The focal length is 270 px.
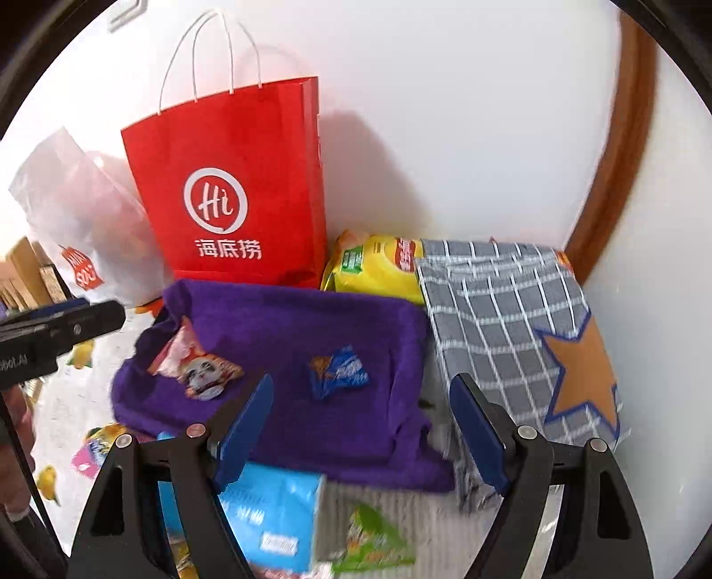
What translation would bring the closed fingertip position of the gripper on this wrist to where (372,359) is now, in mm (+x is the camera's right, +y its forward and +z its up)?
(11, 175, -27)

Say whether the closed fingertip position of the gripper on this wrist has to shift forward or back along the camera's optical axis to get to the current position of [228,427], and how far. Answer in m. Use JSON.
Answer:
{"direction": "back", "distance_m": 0.059}

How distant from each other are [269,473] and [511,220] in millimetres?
481

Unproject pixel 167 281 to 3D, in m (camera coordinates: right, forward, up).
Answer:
(-0.307, 0.353, 0.034)

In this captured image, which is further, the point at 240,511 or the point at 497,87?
the point at 497,87

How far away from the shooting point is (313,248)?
0.30 metres

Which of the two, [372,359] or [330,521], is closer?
[330,521]

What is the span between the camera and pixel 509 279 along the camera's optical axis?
1.124 ft

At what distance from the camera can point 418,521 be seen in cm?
19.1

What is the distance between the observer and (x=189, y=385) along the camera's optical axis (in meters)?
0.23

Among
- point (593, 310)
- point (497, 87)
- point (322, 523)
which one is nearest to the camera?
point (322, 523)

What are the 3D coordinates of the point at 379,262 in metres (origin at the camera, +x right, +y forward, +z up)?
(0.024, 0.360, 0.054)

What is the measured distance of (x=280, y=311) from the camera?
342mm

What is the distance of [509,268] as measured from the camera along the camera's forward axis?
0.35 meters

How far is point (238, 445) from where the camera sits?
71 millimetres

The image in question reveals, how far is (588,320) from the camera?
293 mm

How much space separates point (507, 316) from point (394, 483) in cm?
24.6

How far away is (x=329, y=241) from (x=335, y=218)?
0.125ft

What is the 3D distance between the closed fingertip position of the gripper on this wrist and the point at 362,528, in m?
0.13

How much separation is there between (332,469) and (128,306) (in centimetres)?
40.7

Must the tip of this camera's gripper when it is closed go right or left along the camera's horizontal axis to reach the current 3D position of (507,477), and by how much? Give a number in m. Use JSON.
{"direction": "right", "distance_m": 0.038}

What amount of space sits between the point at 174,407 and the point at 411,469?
0.857ft

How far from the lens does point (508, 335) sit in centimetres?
30.7

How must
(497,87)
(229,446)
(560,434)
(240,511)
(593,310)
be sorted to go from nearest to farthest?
1. (229,446)
2. (240,511)
3. (560,434)
4. (497,87)
5. (593,310)

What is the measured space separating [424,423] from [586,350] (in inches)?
10.04

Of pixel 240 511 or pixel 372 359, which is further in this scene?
pixel 372 359

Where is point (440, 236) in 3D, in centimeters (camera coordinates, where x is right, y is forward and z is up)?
(12.9, 42.9, 11.0)
